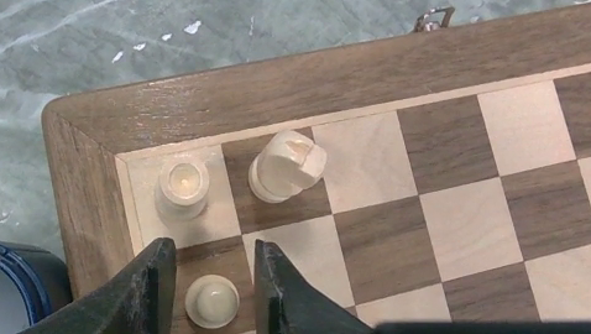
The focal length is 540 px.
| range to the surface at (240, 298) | 16.6 centimetres. |
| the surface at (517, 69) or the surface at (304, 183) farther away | The surface at (517, 69). |
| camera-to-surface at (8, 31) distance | 18.7 centimetres. |
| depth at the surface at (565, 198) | 19.7 centimetres. |
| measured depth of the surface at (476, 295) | 18.4 centimetres. |
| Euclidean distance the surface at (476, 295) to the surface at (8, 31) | 18.9 centimetres. |
